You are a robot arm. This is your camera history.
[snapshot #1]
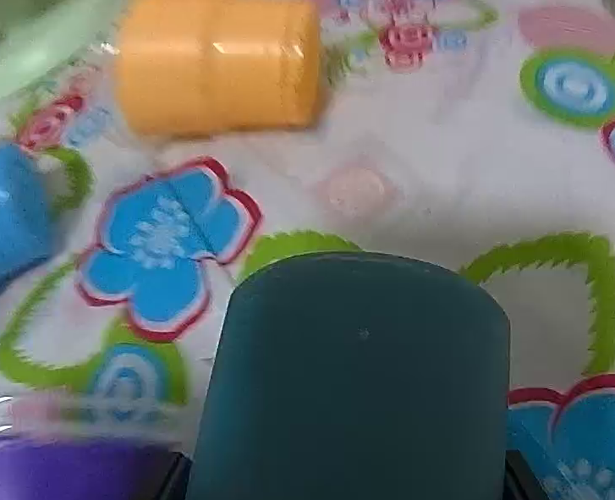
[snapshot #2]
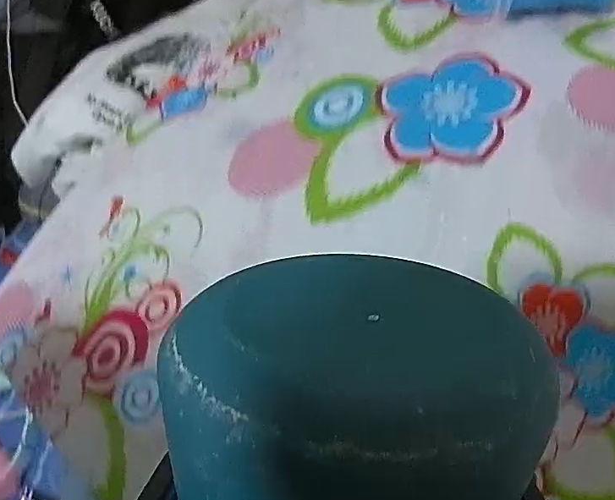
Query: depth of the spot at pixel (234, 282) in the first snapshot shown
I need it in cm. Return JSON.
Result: {"answer_cm": 18}
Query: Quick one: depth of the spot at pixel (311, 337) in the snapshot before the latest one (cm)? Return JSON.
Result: {"answer_cm": 9}
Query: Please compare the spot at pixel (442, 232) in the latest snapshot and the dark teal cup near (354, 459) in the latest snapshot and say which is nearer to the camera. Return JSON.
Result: {"answer": "dark teal cup near (354, 459) in the latest snapshot"}
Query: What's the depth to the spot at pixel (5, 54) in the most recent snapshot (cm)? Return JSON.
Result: {"answer_cm": 88}
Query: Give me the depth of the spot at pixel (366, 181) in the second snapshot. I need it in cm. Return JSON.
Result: {"answer_cm": 27}
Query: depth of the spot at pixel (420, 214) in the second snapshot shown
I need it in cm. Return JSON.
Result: {"answer_cm": 25}
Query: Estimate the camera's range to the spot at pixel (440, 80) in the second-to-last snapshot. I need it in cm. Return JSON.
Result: {"answer_cm": 22}
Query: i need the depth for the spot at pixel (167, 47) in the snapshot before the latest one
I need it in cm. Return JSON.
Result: {"answer_cm": 18}
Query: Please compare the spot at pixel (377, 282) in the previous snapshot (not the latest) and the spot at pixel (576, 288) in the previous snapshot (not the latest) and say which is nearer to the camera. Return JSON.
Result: {"answer": "spot at pixel (377, 282) in the previous snapshot (not the latest)"}
